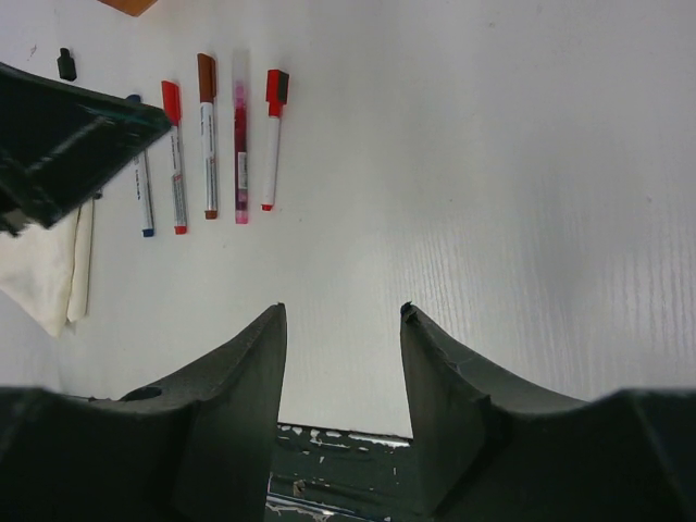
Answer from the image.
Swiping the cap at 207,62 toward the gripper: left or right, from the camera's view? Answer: right
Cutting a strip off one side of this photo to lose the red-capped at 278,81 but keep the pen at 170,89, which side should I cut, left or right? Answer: right
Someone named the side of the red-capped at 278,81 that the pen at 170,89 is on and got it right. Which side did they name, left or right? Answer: left
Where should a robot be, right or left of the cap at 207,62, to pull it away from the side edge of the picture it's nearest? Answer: right
